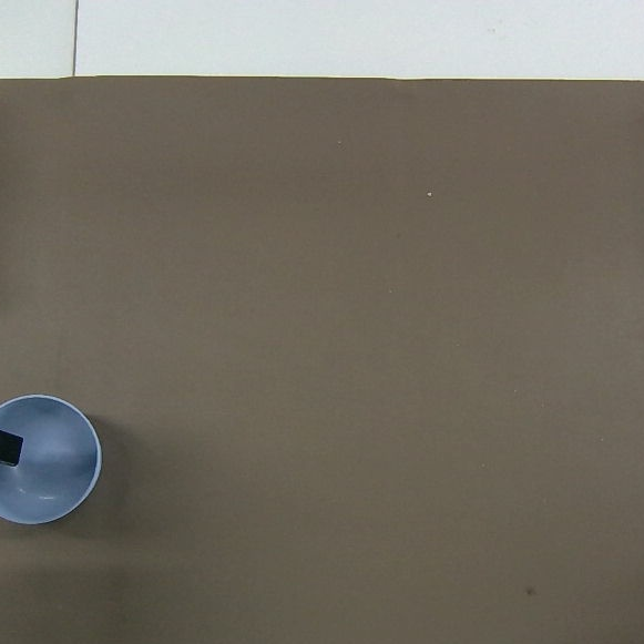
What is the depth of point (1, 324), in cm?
87.0
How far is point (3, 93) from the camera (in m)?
0.901
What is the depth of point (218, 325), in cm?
87.3
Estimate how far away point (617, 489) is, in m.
0.847
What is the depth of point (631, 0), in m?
0.913
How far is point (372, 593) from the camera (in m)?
0.837
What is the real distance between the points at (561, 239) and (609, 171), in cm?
10.0
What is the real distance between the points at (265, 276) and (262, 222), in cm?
6.6
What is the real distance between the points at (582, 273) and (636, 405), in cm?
16.3
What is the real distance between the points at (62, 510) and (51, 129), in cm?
44.5
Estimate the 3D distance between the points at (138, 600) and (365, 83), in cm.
64.7
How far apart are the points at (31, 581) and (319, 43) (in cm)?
70.1
